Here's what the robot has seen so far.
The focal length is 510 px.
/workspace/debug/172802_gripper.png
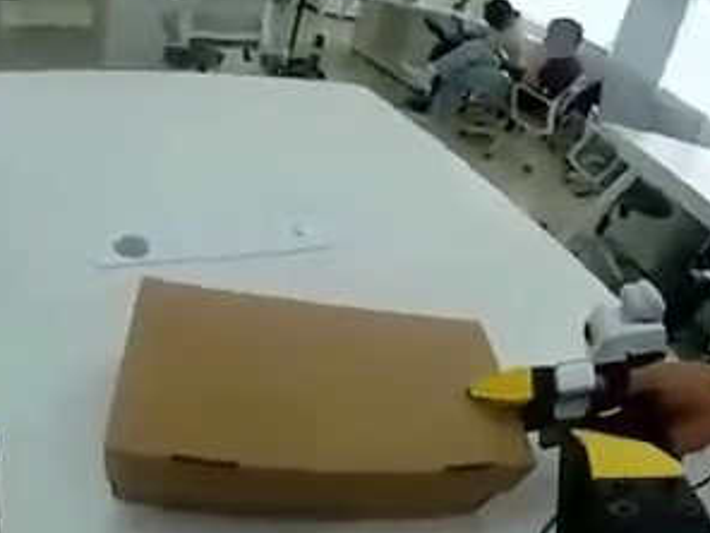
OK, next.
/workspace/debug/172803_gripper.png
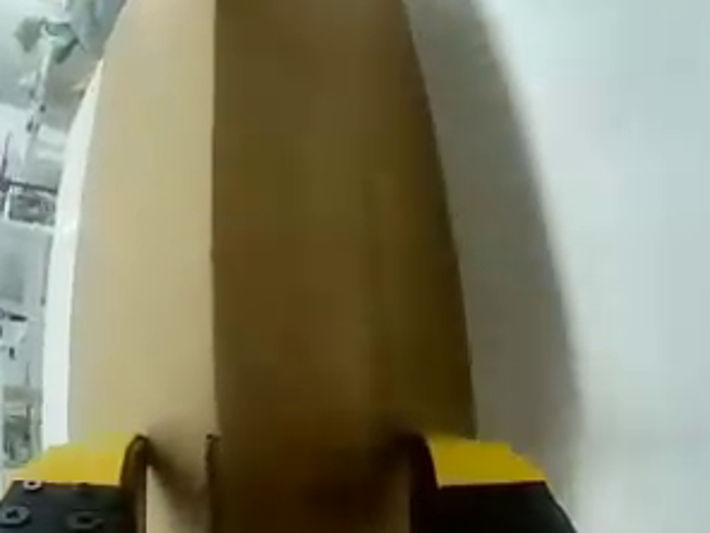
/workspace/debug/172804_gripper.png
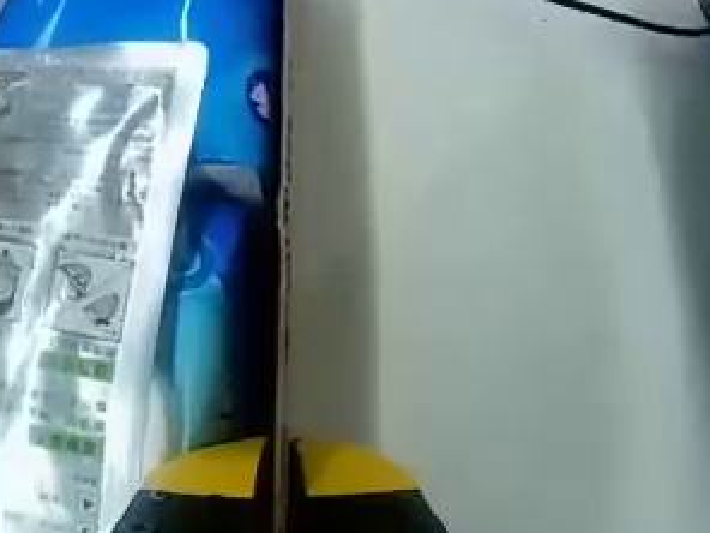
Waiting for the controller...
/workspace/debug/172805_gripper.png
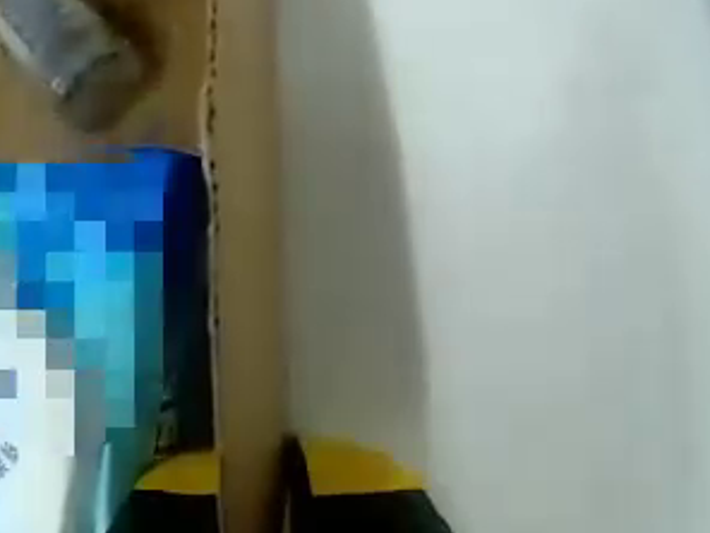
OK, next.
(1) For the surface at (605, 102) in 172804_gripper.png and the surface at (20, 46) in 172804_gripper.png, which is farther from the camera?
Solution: The surface at (605, 102) in 172804_gripper.png
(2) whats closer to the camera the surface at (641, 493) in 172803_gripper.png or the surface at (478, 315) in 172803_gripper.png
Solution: The surface at (641, 493) in 172803_gripper.png
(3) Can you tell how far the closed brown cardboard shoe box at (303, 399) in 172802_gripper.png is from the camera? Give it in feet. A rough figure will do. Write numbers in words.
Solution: One foot
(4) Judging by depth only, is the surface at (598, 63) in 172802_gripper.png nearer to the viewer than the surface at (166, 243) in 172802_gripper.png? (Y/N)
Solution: N
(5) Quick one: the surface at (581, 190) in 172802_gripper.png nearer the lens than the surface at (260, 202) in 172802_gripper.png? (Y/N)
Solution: N
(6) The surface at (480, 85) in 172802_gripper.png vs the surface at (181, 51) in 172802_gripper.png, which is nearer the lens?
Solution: The surface at (181, 51) in 172802_gripper.png
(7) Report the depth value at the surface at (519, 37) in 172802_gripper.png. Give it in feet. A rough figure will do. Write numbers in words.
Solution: Twelve feet
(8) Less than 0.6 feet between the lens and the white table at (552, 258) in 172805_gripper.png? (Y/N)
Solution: Y
